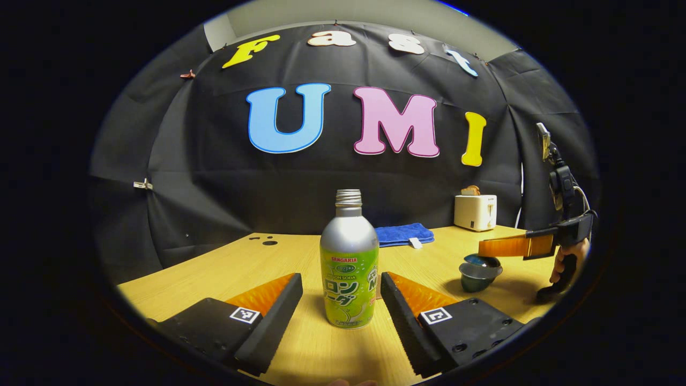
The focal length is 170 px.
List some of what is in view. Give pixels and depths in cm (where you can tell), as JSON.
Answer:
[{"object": "teacup", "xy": [475, 276], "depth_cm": 18.4}, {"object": "water bottle", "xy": [349, 268]}]

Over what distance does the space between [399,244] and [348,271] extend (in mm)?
383

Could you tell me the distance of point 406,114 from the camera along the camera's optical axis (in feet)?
1.854

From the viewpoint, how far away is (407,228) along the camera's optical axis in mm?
605

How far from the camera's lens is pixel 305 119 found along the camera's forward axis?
54.1 cm

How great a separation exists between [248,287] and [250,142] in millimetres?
539

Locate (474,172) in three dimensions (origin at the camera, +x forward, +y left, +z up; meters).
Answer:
(0.621, -0.611, 0.124)

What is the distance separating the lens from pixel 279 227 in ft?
1.983

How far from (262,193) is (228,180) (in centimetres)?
16.2

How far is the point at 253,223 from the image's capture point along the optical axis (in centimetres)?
59.1

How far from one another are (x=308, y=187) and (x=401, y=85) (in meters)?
0.612

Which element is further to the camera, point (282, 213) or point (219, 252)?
point (282, 213)

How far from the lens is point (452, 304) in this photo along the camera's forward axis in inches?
2.66

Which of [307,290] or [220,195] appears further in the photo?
[220,195]

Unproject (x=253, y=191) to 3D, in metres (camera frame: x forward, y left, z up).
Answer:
(0.570, 0.332, 0.020)

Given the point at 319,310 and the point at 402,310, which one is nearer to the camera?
the point at 402,310

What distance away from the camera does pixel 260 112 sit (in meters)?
0.520

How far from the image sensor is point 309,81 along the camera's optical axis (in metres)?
0.518
